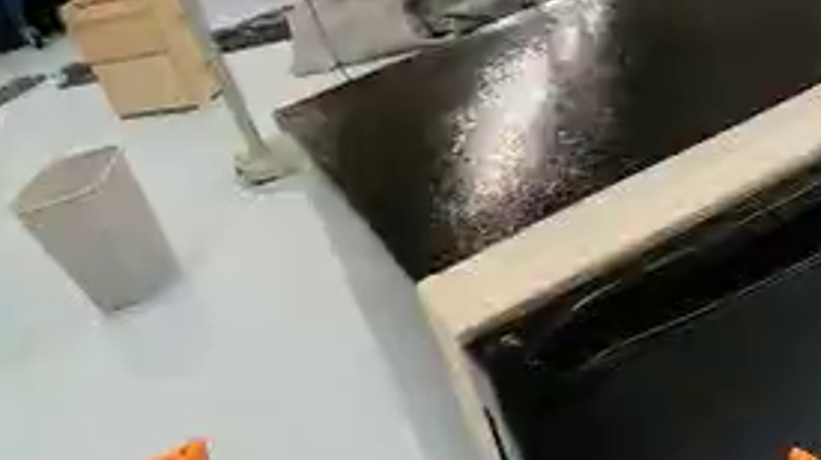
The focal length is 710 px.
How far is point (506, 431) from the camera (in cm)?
30.8
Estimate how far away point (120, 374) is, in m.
1.774
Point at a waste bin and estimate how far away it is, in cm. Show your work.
Location: (82, 207)
Opposite edges: (60, 163), (130, 305)
Span in the image = sqrt((130 - 60)**2 + (305 - 163)**2) = 158 px
Real span ~ 41.9 cm
Distance from the camera = focal length * real span / span in the image = 710 * 41.9 / 158 = 188.3 cm
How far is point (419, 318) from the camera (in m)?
0.360
